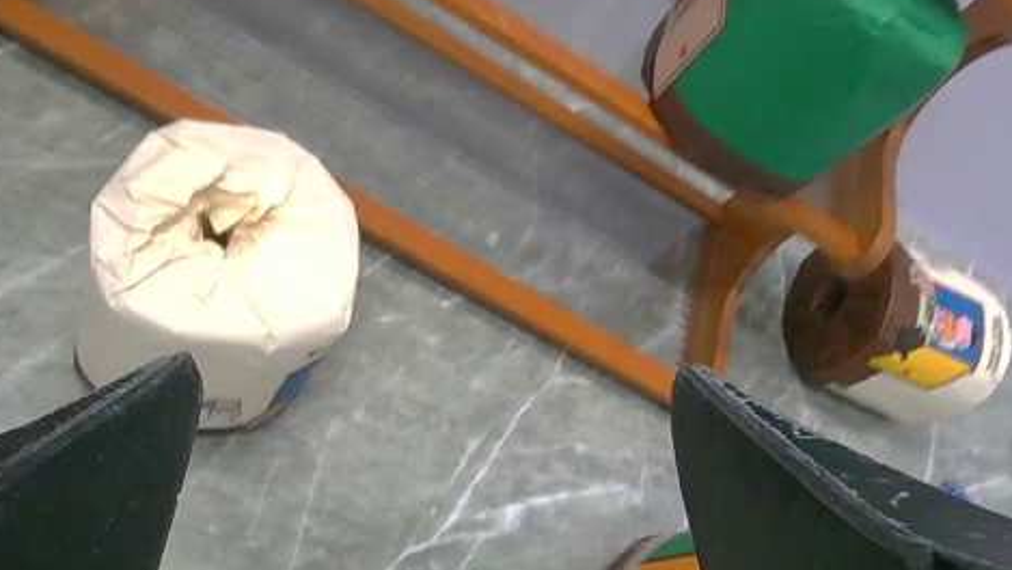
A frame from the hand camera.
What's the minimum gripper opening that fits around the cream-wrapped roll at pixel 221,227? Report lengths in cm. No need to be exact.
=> 10 centimetres.
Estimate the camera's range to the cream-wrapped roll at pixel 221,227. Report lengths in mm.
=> 368 millimetres.
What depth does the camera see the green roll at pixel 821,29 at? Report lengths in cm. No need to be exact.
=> 36 centimetres.
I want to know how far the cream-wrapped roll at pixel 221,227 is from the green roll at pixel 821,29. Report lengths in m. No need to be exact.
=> 0.27 metres.
